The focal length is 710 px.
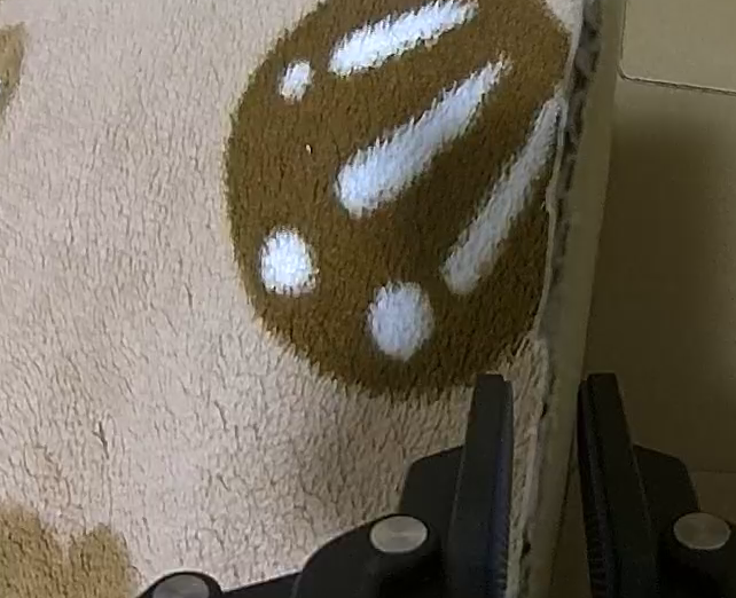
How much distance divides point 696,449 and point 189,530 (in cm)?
13.4

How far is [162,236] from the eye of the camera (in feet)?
0.673

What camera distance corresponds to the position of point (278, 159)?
19.7cm

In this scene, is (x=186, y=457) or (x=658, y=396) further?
(x=186, y=457)

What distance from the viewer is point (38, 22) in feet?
0.835

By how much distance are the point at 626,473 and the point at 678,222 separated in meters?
0.094

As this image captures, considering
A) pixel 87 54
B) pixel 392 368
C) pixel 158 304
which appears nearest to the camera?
pixel 392 368

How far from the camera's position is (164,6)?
22.8 centimetres

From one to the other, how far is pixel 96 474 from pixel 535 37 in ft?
0.593

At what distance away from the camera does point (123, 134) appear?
219 millimetres

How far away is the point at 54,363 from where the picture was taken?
211 mm

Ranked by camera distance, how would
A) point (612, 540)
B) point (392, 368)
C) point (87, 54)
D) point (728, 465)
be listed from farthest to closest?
point (87, 54) → point (392, 368) → point (728, 465) → point (612, 540)

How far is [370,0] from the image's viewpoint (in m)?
0.201

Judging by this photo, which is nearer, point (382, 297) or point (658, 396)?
point (658, 396)

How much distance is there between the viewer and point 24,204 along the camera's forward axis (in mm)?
229

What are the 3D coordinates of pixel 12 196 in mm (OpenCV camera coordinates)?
(-131, -32, 232)

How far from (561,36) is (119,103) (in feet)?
0.475

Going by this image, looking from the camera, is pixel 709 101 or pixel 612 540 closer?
pixel 612 540

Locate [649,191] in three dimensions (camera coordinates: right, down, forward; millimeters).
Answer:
(69, -26, 164)

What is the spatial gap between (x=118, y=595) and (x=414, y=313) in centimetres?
12.4

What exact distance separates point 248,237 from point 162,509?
0.080 meters

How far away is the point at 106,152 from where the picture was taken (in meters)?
0.220

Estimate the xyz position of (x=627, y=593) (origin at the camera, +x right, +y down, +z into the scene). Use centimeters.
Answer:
(2.7, 3.4, 7.2)
